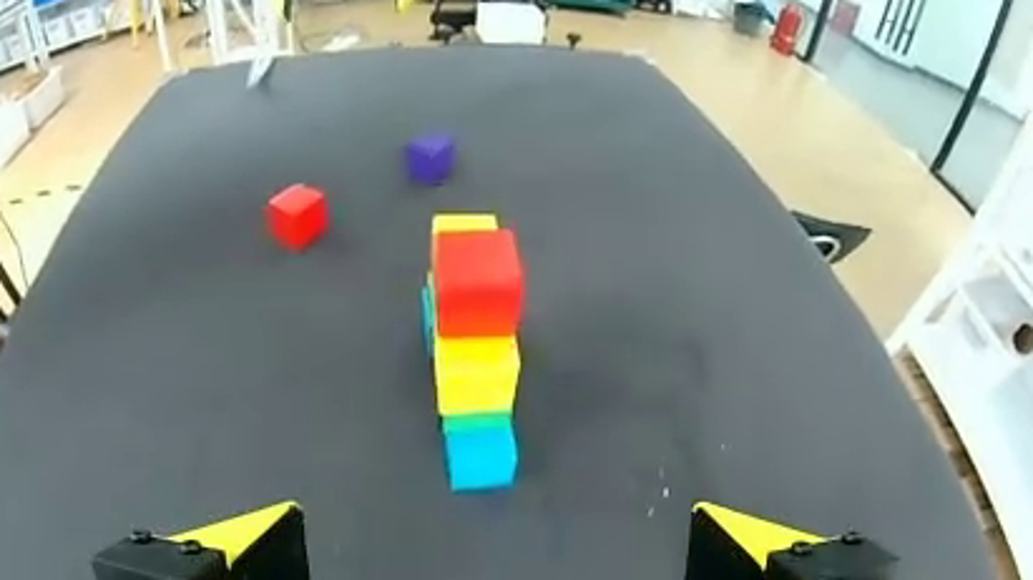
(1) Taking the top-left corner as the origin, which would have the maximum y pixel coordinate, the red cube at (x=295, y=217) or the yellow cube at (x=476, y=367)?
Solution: the yellow cube
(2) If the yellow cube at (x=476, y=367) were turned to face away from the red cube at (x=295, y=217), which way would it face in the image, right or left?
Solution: right
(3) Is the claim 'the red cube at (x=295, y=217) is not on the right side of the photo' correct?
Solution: yes
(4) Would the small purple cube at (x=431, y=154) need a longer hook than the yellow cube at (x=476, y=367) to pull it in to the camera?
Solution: yes
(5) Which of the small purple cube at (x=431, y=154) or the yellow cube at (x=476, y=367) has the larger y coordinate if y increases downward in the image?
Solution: the yellow cube
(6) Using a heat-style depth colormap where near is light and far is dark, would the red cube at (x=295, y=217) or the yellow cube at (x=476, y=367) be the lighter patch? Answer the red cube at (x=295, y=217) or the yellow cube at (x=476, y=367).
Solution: the yellow cube
